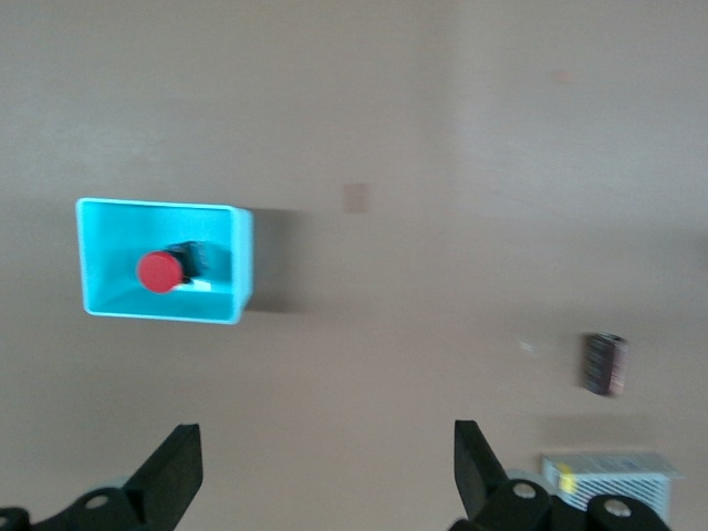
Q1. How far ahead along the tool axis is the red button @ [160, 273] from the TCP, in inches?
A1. It's 8.7 inches.

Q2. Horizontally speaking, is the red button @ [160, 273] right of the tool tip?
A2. no

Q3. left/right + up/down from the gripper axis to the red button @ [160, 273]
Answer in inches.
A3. Move the gripper 6.5 inches left and 1.6 inches up.

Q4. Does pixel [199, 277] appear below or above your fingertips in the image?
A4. In the image, pixel [199, 277] is above the fingertips.

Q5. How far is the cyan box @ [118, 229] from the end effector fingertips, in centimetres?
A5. That's about 36.9 centimetres.

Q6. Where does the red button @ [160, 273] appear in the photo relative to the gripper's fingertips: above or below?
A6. In the photo, the red button @ [160, 273] is above the gripper's fingertips.

